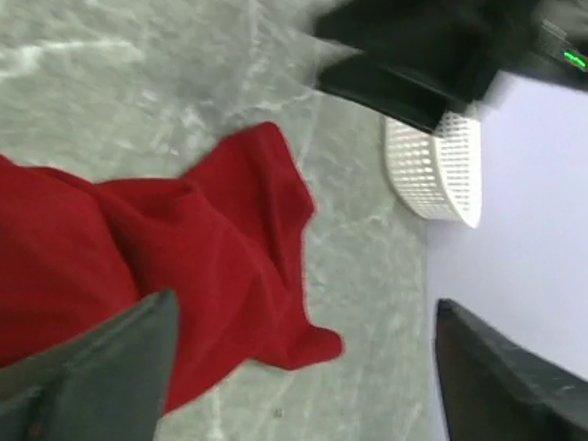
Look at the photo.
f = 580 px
To center on the red t-shirt at pixel <6, 265>, the arm must translate left.
The gripper's remaining advance to be level with the red t-shirt at pixel <6, 265> is 2.2 inches.
